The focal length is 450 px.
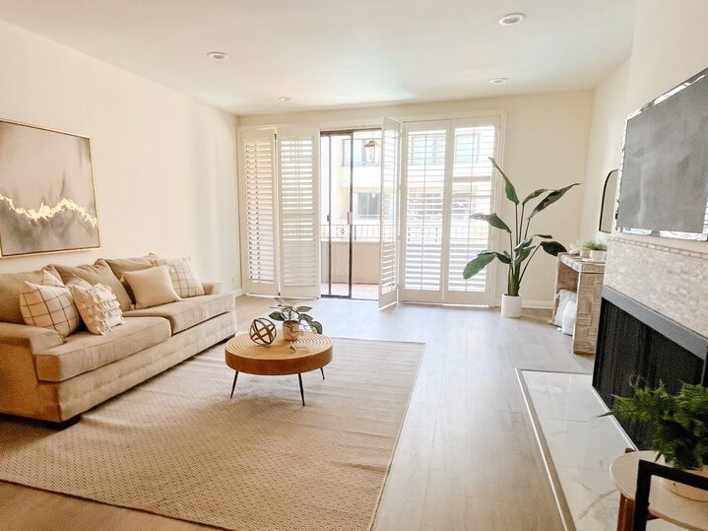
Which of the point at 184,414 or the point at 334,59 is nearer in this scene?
the point at 184,414

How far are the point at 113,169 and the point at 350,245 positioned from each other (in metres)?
3.73

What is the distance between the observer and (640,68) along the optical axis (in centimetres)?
311

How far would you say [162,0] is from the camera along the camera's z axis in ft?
9.99

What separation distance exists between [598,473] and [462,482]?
2.43 ft

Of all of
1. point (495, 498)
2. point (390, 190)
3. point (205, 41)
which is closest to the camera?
point (495, 498)

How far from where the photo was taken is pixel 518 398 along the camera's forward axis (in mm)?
3299

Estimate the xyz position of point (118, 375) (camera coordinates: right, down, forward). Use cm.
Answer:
(-169, 79, 304)

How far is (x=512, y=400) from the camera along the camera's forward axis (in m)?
3.26

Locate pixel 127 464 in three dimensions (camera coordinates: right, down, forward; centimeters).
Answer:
(-123, 108, 227)

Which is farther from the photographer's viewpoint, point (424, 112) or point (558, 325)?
point (424, 112)

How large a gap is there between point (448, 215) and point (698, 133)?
4.18 metres

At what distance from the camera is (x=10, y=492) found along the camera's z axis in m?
2.00

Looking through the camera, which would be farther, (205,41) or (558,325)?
(558,325)

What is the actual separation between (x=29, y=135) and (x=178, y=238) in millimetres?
2183

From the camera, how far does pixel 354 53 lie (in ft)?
13.9

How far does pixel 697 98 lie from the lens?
7.23 feet

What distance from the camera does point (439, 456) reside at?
8.12ft

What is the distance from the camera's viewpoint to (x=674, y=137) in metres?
2.40

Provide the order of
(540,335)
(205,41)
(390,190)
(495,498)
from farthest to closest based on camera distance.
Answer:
(390,190) → (540,335) → (205,41) → (495,498)

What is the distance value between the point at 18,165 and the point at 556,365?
4.78m

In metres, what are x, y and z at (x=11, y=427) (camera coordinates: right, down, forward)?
(-2.19, 1.03, 2.63)

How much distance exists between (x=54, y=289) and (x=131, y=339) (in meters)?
0.63
